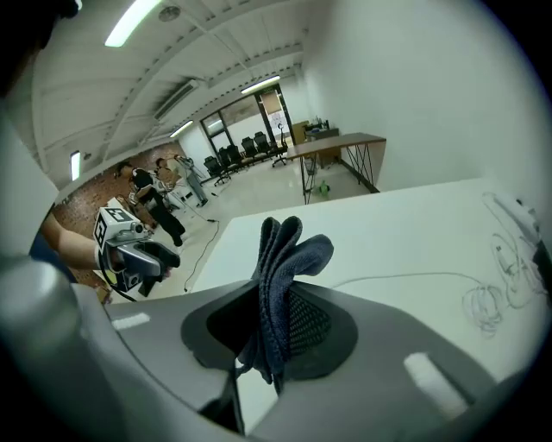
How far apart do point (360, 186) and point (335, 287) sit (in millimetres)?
1919

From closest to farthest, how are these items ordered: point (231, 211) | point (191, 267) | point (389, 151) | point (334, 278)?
point (334, 278)
point (389, 151)
point (191, 267)
point (231, 211)

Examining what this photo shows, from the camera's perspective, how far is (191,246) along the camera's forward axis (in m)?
2.00

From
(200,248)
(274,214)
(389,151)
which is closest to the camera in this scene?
(274,214)

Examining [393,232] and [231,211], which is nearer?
[393,232]

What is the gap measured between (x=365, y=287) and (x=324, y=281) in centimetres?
7.5

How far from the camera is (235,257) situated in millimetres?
353

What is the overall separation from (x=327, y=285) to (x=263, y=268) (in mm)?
184

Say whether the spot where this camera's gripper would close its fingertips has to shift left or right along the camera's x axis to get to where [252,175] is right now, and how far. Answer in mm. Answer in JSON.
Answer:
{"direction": "left", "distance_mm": 632}

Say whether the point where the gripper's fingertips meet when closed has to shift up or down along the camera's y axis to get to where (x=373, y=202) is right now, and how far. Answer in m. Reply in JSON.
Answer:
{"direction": "up", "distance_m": 0.096}

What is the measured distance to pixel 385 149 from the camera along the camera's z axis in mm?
944

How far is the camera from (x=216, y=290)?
0.08 m

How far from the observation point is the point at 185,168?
104.74 inches

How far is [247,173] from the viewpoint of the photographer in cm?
396.4

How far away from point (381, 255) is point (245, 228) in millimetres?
396

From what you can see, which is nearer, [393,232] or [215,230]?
[393,232]

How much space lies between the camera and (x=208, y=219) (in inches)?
97.82

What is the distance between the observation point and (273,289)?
3.48 inches

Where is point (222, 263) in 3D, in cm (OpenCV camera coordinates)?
(-15.1, 13.5, 35.0)

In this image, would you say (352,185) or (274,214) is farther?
(352,185)

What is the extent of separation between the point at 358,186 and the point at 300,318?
81.01 inches

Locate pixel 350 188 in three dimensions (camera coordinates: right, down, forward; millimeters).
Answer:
(1084, -405, 1684)

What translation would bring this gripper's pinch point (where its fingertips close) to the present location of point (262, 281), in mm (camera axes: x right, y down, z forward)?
(-2, -5, -16)

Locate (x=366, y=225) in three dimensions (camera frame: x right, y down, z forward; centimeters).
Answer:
(23.0, 2.2, 28.4)

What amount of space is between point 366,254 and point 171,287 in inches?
86.42

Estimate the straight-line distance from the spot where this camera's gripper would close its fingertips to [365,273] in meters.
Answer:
0.21

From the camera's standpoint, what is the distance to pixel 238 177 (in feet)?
12.97
